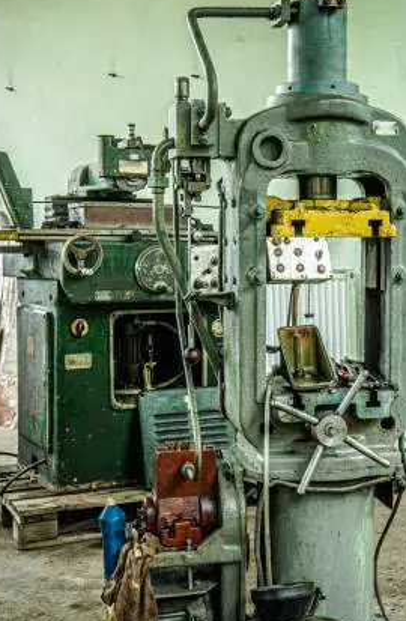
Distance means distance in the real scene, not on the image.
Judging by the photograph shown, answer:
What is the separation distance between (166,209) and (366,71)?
1.45 m

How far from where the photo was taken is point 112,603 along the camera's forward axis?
90.9 inches

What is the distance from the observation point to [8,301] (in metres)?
6.07

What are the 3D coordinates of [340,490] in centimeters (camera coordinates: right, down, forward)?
(35, 46, 231)

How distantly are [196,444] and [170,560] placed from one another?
0.30m

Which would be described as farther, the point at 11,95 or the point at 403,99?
the point at 11,95

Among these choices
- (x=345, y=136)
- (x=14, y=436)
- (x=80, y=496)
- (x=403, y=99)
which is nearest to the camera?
(x=345, y=136)

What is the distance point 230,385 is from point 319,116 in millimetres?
731

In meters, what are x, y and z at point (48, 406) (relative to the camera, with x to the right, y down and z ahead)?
(-0.62, 0.39, 3.70)

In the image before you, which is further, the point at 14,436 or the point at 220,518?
the point at 14,436

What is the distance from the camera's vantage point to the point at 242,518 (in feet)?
7.64

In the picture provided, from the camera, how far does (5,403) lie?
233 inches

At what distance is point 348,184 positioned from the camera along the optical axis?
4.96 meters

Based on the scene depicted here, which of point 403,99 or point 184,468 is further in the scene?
point 403,99

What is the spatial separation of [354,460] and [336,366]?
31cm

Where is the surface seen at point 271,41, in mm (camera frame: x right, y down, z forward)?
(374, -1470, 4994)

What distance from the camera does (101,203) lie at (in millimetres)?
3877

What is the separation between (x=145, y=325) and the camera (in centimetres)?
391

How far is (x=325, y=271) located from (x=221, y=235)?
0.32m

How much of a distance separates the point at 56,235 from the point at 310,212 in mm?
1576

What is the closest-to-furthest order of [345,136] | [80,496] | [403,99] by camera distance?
[345,136]
[80,496]
[403,99]

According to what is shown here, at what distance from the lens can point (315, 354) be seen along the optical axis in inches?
98.8

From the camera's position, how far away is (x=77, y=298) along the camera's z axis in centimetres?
359
